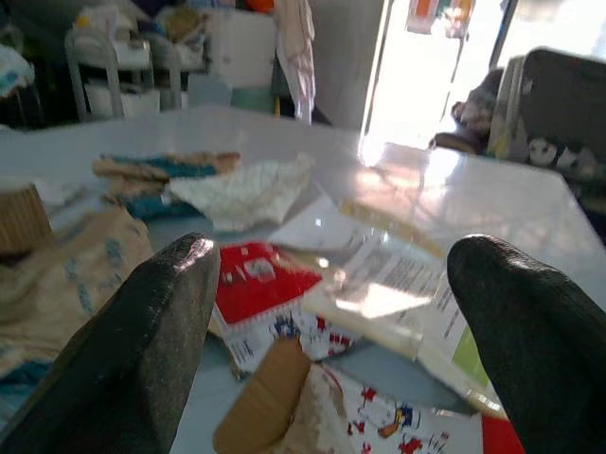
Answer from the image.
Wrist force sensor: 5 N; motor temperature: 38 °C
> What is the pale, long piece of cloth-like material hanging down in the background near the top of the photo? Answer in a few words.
A hanging cloth or towel
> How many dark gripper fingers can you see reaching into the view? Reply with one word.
Two
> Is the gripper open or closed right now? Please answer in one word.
Open
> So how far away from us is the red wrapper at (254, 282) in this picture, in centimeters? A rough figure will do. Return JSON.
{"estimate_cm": 25}
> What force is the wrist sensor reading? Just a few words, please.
5 N
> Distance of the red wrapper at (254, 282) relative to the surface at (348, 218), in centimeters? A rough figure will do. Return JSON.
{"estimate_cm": 13}
